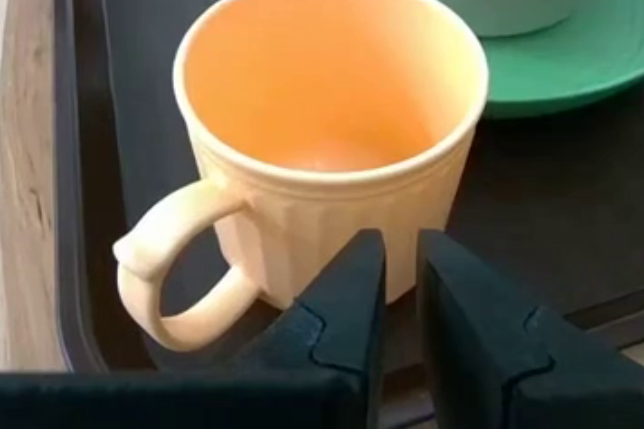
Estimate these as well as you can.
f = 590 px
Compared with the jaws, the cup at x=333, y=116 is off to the left.
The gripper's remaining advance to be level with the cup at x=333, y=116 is 120 mm.
